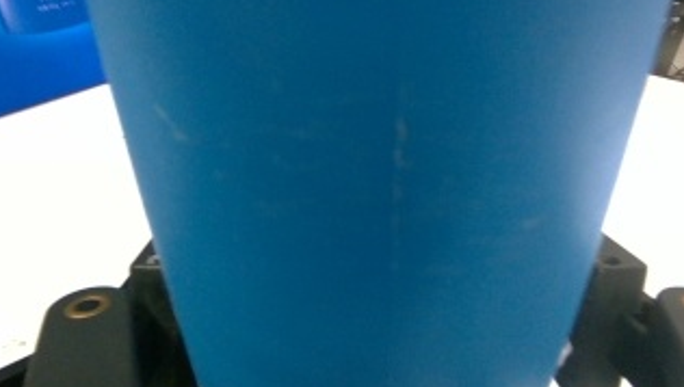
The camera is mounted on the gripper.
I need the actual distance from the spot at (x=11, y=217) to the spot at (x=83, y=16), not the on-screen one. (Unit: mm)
~156 millimeters
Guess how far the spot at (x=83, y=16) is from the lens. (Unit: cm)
30.2 centimeters.
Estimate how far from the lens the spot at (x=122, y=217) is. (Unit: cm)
The spot at (x=122, y=217) sits about 21.5 centimeters away.
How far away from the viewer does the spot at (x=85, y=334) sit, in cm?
It's 6.3 centimeters away.
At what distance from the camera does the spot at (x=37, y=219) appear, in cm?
Close to 21.4 centimeters.
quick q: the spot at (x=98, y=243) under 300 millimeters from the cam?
Yep.
